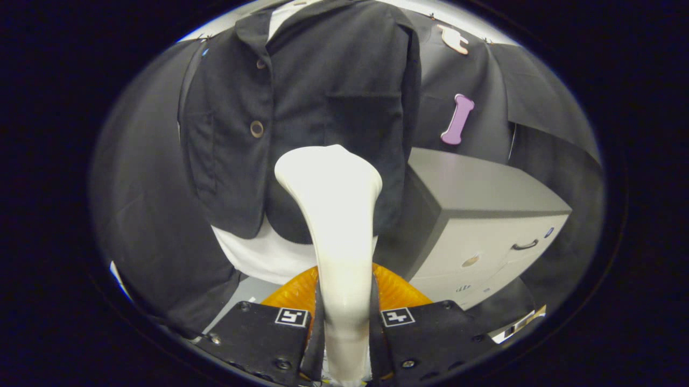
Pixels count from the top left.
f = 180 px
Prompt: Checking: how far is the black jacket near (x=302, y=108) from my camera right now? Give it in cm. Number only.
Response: 18.9

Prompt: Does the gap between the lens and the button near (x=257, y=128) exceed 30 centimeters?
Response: Nope.

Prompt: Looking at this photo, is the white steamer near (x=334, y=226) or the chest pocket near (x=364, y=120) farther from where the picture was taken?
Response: chest pocket

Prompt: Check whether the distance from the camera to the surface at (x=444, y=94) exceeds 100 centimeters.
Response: Nope.

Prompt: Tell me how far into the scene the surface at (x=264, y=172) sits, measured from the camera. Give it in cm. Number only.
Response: 21.4

